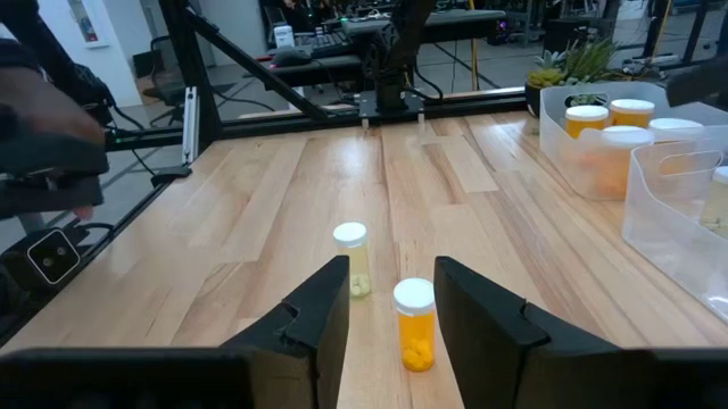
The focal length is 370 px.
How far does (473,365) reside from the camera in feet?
0.26

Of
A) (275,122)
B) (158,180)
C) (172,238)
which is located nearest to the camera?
(172,238)

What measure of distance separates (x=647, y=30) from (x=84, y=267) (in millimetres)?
5008

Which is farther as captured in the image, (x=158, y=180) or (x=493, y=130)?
(x=493, y=130)

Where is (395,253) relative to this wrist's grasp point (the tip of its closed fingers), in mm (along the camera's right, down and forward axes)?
(20, 28, 243)

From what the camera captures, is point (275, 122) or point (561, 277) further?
point (275, 122)

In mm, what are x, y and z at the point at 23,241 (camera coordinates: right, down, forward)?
(-311, 33, 333)

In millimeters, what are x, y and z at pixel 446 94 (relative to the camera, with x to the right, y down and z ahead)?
(178, -236, 783)

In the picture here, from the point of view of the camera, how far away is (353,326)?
0.912ft

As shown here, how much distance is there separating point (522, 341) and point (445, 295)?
0.112 feet

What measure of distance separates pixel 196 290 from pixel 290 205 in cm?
16.2

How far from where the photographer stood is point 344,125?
71.3cm

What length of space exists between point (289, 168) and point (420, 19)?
1.052 ft

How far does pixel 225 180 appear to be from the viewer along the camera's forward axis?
0.55 metres

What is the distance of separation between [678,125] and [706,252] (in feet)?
0.54

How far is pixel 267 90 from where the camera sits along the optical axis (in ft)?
2.32

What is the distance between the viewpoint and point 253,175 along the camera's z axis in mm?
553

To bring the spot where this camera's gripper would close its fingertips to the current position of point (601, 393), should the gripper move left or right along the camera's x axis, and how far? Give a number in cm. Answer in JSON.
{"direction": "right", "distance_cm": 1.8}

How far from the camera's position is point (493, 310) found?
0.07 meters

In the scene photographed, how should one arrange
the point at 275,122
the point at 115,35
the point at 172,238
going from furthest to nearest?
the point at 115,35 > the point at 275,122 > the point at 172,238

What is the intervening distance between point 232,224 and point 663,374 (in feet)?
1.43

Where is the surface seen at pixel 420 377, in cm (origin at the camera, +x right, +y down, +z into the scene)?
(3.7, 11.1, 23.5)

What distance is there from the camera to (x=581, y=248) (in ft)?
1.09

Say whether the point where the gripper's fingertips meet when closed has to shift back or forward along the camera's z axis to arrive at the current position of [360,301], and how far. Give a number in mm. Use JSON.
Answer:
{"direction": "forward", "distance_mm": 193}

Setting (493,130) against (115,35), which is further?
(115,35)

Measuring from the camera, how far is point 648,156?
0.34 m

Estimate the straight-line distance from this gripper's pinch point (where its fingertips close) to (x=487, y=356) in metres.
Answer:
0.04
